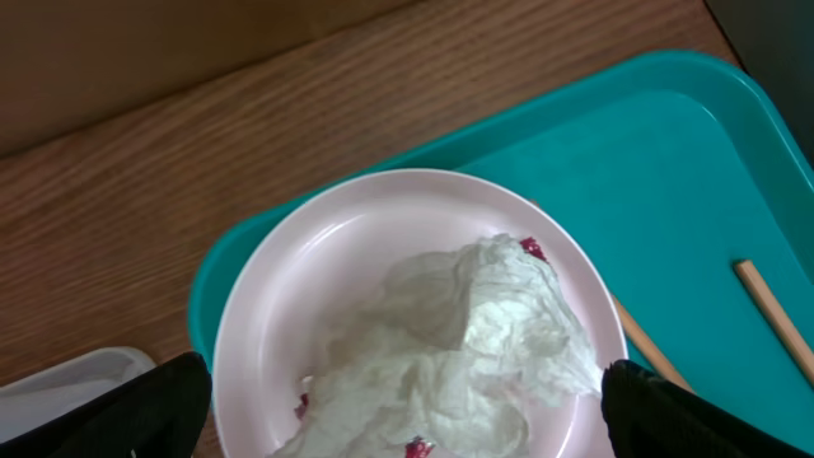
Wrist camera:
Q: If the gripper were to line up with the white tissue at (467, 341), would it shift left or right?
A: right
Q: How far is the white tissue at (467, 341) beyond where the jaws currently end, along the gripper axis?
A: approx. 5 centimeters
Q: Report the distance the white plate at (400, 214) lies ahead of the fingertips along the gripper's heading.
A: approx. 12 centimeters
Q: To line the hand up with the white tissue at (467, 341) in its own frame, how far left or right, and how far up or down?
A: right: 2 centimeters / down: 3 centimeters
